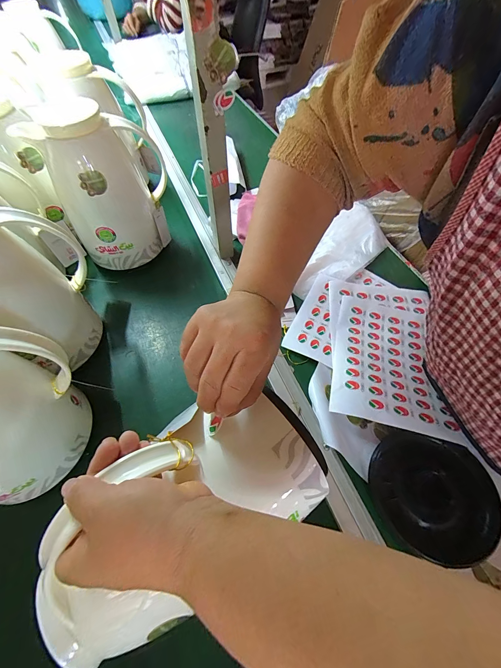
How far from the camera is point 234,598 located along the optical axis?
13.5 cm

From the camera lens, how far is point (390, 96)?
8.71 inches

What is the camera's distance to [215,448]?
0.794 ft

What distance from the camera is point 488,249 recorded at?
8.76 inches

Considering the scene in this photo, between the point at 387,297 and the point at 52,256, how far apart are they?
0.616 meters

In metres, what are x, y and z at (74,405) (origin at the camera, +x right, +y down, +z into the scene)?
(-0.236, 0.095, 0.371)

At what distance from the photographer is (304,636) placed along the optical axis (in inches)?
4.93

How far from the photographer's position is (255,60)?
1.746 meters

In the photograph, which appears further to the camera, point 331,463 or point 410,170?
point 331,463

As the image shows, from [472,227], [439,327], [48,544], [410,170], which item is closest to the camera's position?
[48,544]

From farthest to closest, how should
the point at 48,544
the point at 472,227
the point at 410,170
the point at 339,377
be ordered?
1. the point at 339,377
2. the point at 410,170
3. the point at 472,227
4. the point at 48,544

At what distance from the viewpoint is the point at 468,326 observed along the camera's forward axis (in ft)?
0.862

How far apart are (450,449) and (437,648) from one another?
1.026ft

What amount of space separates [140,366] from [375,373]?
377mm

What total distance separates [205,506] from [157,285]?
46.4cm

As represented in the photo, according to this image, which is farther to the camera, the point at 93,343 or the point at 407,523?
the point at 93,343

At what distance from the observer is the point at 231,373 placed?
213 millimetres

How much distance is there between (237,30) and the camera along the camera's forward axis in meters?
1.547

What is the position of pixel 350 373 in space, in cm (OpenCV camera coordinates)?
(15.0, 5.9, 42.5)

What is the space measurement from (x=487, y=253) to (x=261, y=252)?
0.183 m

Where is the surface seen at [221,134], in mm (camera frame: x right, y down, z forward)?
(-40, -281, 386)

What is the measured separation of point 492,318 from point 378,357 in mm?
222

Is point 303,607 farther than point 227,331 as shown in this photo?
No
